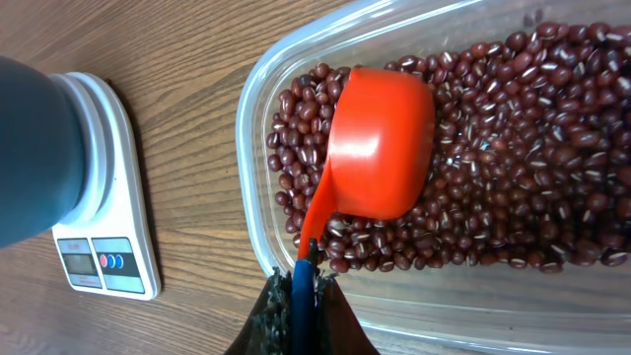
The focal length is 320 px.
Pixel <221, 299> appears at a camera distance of 260 mm.
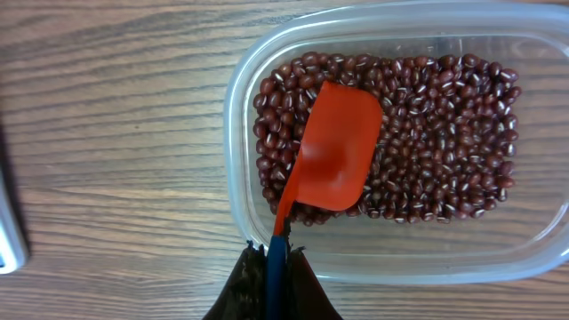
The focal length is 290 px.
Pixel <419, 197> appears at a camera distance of 166 mm.
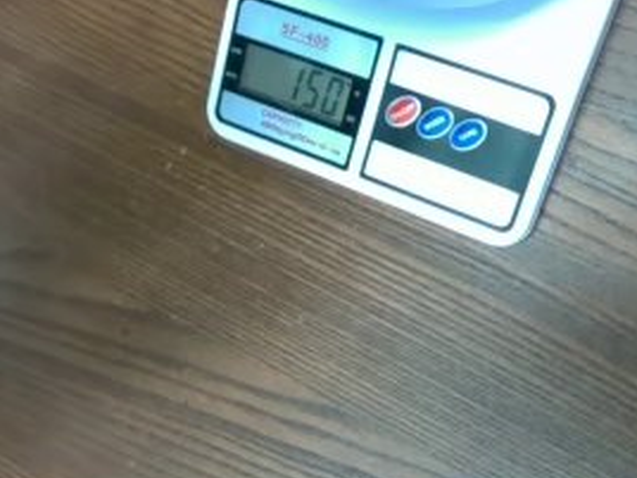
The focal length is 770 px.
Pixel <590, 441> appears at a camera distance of 303 mm.
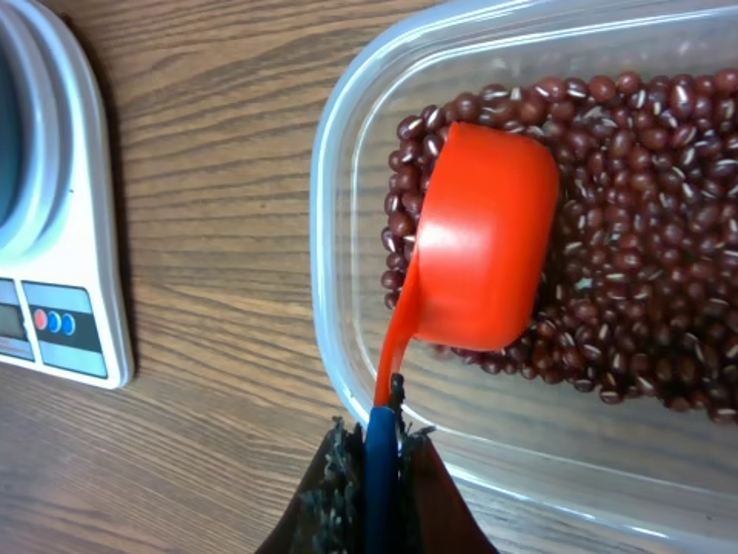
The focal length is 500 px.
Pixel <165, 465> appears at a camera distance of 301 mm.
